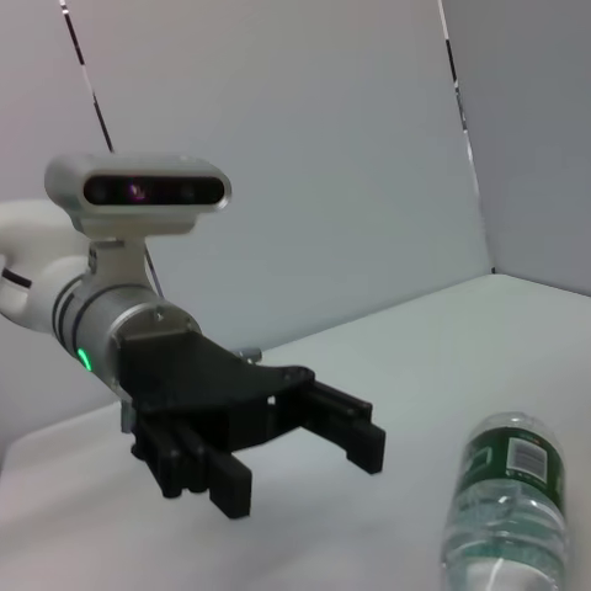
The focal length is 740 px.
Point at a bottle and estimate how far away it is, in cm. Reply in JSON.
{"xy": [511, 505], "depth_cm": 36.2}
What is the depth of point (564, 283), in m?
0.82
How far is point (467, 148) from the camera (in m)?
0.92
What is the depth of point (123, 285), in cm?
43.0
